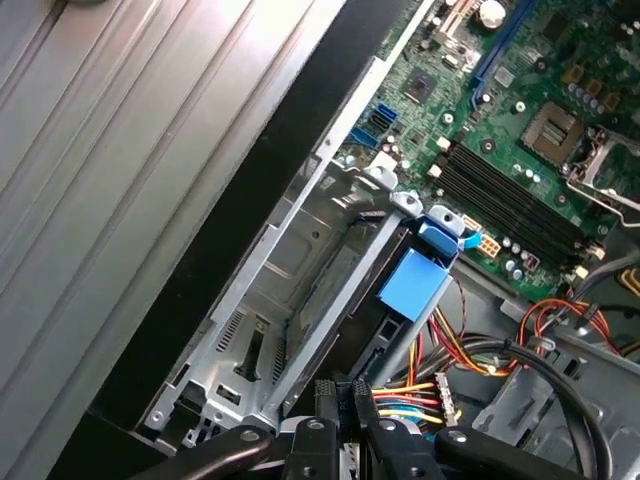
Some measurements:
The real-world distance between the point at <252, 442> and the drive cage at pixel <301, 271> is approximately 223mm.
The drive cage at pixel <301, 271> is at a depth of 322mm.
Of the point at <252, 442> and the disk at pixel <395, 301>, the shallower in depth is the point at <252, 442>.
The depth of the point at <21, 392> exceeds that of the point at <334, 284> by 82mm.
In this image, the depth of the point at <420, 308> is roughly 171mm.
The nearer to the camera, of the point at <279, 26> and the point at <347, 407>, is the point at <347, 407>.
